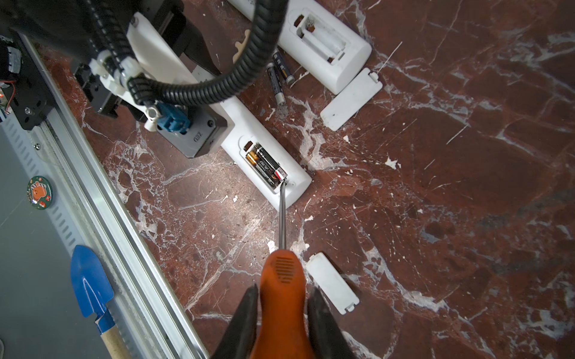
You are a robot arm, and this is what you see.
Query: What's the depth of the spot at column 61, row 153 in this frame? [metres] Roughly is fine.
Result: about 0.31 metres
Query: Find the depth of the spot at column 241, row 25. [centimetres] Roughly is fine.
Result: about 23 centimetres
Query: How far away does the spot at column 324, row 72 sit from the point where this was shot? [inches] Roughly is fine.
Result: about 8 inches
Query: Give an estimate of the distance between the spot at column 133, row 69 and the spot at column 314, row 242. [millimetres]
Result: about 204 millimetres
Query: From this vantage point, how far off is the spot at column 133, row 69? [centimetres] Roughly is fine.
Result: about 10 centimetres
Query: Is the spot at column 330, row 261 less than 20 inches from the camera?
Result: yes
